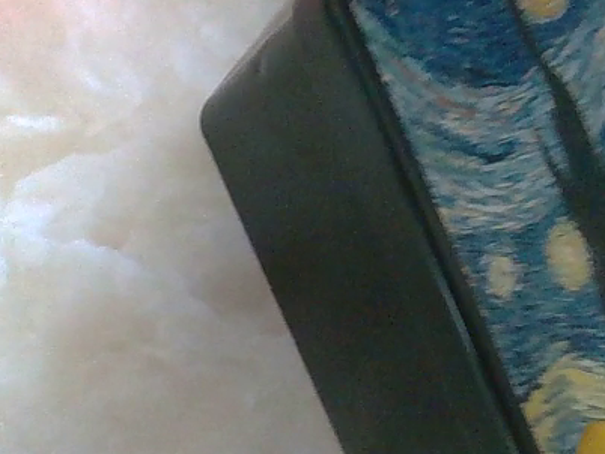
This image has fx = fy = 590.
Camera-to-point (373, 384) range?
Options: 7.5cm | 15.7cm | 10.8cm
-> 15.7cm
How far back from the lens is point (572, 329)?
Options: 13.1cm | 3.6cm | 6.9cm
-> 13.1cm
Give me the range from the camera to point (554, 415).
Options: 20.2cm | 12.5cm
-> 12.5cm
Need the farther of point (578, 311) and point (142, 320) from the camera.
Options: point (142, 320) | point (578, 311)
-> point (142, 320)
